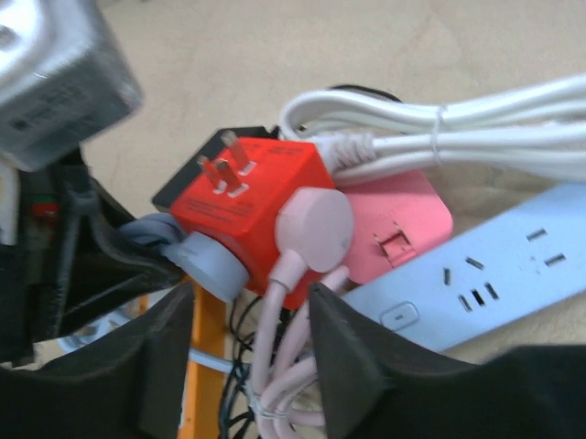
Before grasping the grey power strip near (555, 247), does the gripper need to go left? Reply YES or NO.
NO

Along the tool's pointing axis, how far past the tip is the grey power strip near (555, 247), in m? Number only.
0.029

